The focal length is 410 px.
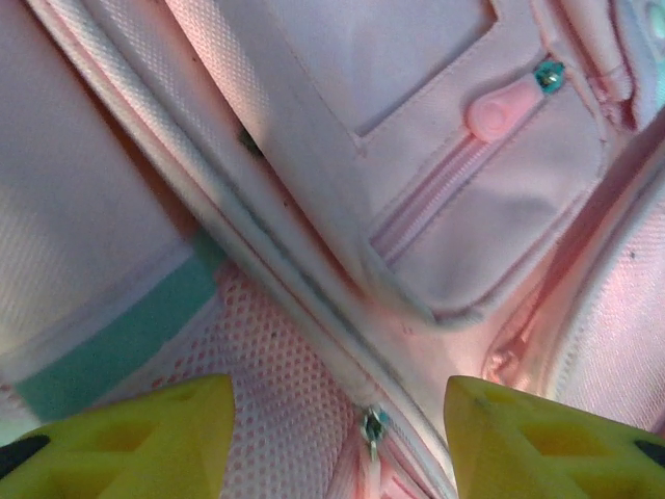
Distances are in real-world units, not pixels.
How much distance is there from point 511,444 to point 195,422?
0.053m

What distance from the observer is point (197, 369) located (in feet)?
0.298

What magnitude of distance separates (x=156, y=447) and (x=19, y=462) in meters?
0.019

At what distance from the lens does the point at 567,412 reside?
0.233 feet

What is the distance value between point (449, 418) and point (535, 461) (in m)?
0.033

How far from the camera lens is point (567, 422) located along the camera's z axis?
0.225ft

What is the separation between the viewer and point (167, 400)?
0.076 meters

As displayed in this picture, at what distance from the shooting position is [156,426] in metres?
0.069

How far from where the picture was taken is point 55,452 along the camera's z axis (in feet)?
0.197

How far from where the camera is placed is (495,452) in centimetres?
6.5

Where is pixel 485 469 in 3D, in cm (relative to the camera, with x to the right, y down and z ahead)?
(2.6, 3.8, 6.9)

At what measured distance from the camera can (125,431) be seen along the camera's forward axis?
0.233 ft

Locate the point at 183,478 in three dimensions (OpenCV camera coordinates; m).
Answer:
(-0.025, 0.038, 0.066)

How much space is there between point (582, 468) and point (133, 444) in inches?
2.83

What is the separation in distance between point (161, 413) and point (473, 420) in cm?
5.7

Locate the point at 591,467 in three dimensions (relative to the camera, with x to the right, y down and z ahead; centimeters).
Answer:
(3.7, 3.1, 5.7)

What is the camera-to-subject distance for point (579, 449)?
6.6 centimetres
